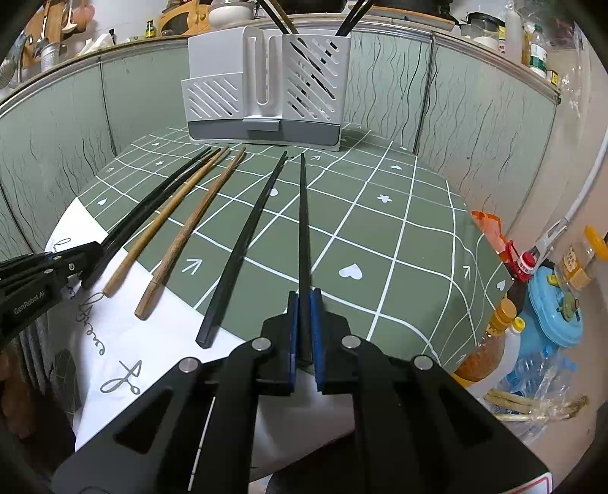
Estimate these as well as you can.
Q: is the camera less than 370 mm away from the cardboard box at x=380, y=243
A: The camera can't see the cardboard box from here.
Q: From this vantage point, how far off is the green checked cloth at x=380, y=228? In mm, please. Use a full sentence.
A: The green checked cloth at x=380, y=228 has a depth from the camera of 183 mm.
